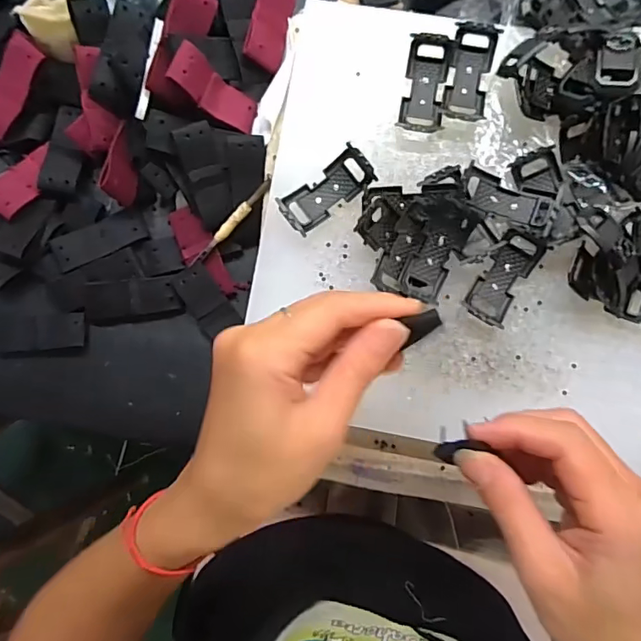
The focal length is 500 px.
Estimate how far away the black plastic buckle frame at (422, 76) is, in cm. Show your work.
Edge pixels: (433, 34), (417, 131)
Physical span: about 6.0 cm
Span in pixels = sqrt((433 - 417)^2 + (131 - 34)^2) = 98 px
Distance from the camera = focal length * physical span / span in pixels = 500 * 6.0 / 98 = 30.6 cm
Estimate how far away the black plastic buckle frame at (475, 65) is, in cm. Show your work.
Edge pixels: (481, 23), (460, 119)
Physical span: about 5.9 cm
Span in pixels = sqrt((481 - 460)^2 + (119 - 23)^2) = 98 px
Distance from the camera = focal length * physical span / span in pixels = 500 * 5.9 / 98 = 30.1 cm
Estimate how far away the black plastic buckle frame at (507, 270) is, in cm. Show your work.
Edge pixels: (530, 233), (479, 320)
Physical span: about 5.9 cm
Span in pixels = sqrt((530 - 479)^2 + (320 - 233)^2) = 101 px
Distance from the camera = focal length * physical span / span in pixels = 500 * 5.9 / 101 = 29.2 cm
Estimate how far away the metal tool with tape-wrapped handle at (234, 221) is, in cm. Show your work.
Edge pixels: (270, 179), (190, 266)
Physical span: about 8.0 cm
Span in pixels = sqrt((270 - 190)^2 + (266 - 179)^2) = 118 px
Distance from the camera = focal length * physical span / span in pixels = 500 * 8.0 / 118 = 33.9 cm
